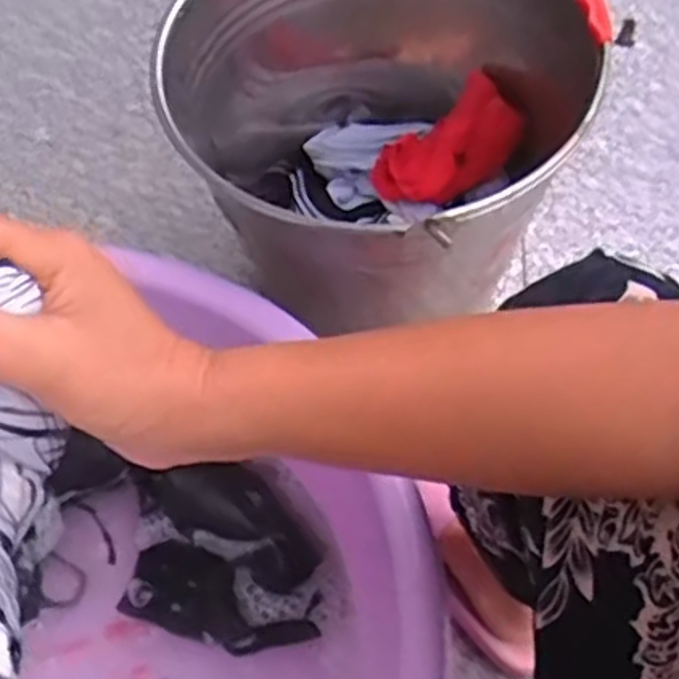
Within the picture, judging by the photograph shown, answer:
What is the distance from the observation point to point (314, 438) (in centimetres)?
31.7

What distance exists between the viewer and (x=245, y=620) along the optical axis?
676 mm

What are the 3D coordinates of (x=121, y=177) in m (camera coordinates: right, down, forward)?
(-0.236, -0.175, 0.978)

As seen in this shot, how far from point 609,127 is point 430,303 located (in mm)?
413

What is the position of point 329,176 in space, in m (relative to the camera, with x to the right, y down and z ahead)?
(-0.010, -0.157, 0.867)

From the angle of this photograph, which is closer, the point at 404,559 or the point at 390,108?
the point at 404,559

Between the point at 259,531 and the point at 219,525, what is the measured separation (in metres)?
0.034

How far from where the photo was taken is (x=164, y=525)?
0.718 meters

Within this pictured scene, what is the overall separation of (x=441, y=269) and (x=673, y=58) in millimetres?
532

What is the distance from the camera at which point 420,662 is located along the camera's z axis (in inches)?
21.48

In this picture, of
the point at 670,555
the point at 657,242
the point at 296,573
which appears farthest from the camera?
the point at 657,242

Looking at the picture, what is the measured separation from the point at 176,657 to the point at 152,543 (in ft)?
0.303

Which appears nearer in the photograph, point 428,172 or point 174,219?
point 428,172

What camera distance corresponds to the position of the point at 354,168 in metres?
0.856

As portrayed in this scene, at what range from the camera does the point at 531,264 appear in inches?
35.75

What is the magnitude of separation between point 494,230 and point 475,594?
0.285 metres

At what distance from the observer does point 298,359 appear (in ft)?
1.041

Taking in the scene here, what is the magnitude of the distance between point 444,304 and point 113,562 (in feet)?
1.109

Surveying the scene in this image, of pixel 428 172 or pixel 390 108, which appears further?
pixel 390 108

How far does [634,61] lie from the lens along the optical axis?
40.64 inches

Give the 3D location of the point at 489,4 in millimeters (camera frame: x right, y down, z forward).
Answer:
(122, -270, 731)

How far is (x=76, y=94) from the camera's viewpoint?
3.404 feet

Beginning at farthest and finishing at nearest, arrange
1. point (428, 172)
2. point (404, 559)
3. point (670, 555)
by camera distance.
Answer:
point (428, 172), point (404, 559), point (670, 555)
